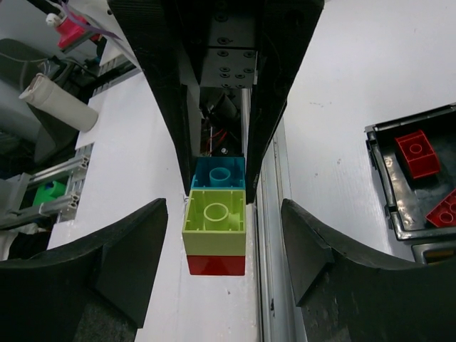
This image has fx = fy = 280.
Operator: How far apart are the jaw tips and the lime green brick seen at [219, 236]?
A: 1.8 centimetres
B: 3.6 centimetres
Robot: A
